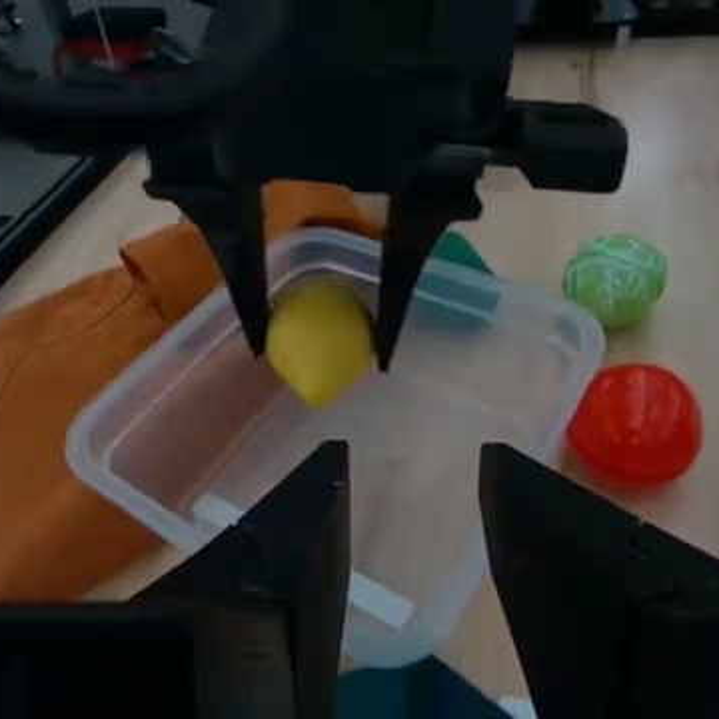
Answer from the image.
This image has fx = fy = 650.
[request] Determine if the end effector, advanced 300 millimetres along its pointing direction, would still be short of the orange cloth @ <14, 440>. Return a boolean.
[reply] False
[request] The orange cloth @ <14, 440> on the left side of the tool? Return a boolean.
[reply] True
